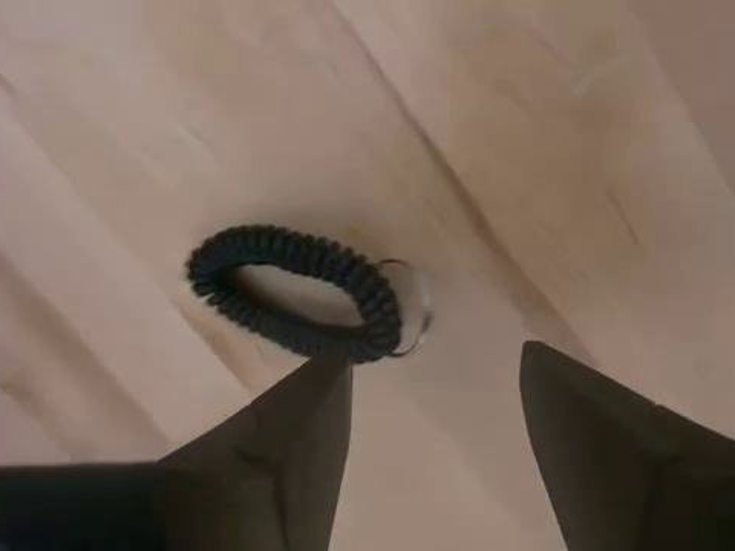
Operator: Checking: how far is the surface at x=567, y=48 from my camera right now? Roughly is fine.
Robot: Maybe 10 centimeters.
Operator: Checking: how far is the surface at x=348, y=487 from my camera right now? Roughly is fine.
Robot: Maybe 16 centimeters.
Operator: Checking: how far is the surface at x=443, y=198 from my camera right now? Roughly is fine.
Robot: Maybe 12 centimeters.
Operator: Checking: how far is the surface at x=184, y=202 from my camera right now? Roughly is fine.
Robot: Maybe 14 centimeters.
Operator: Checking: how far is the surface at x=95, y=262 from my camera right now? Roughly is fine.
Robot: Maybe 16 centimeters.
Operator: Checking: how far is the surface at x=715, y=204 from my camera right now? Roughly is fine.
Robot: Maybe 10 centimeters.
